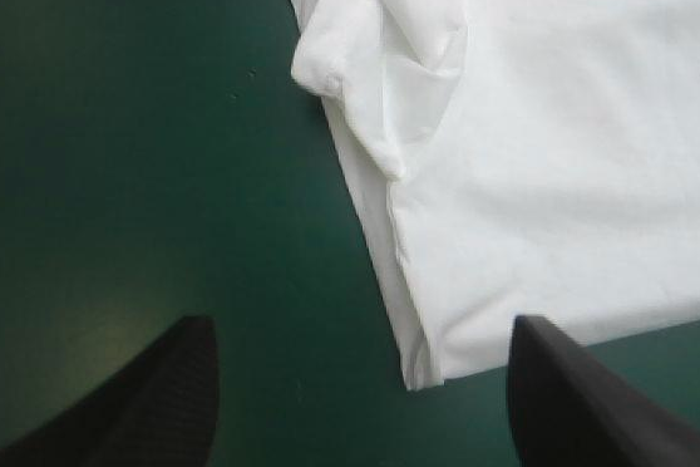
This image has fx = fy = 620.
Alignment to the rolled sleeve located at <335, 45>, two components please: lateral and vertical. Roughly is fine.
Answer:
1 cm to the left, 4 cm up
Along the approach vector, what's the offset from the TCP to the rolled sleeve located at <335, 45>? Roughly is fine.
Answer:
15 cm
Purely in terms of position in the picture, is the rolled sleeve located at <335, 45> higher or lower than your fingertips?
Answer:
higher
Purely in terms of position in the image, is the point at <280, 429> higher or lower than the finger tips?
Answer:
lower
